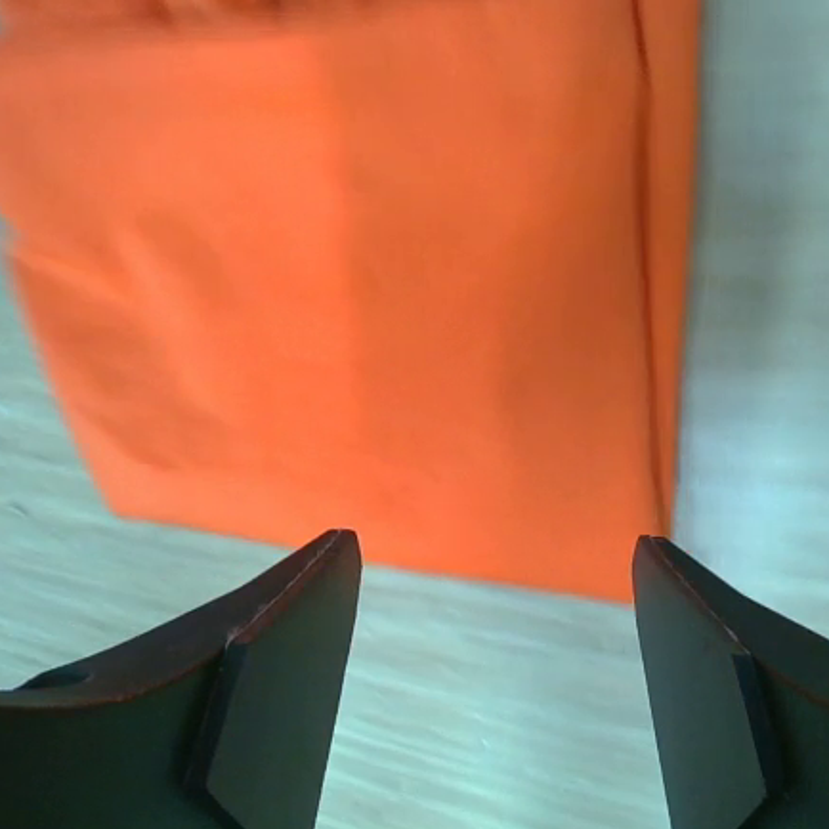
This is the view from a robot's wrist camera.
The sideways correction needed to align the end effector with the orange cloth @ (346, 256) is 4.2 centimeters left.
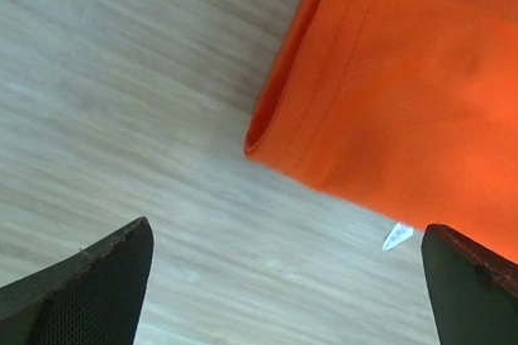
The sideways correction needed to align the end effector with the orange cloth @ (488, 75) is 7.0 centimeters right.
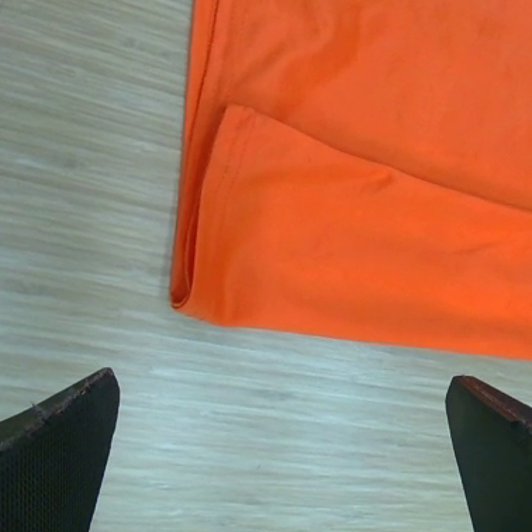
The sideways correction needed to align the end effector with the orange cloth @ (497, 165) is 13.6 centimeters right.
